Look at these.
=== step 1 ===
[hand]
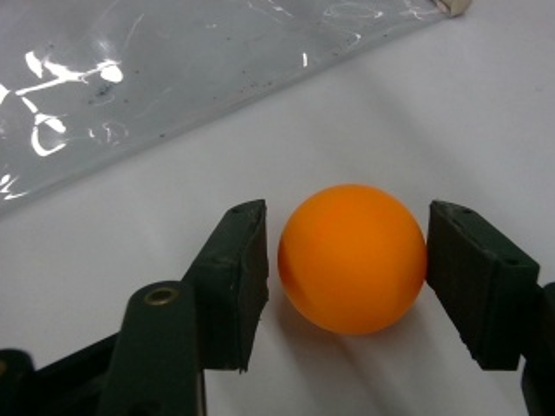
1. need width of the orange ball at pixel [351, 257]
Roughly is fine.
Around 3cm, I'd say.
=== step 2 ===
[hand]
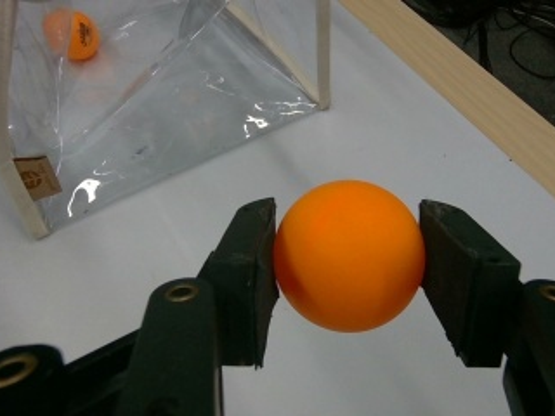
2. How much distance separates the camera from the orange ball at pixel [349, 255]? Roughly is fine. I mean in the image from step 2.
Estimated at 8cm.
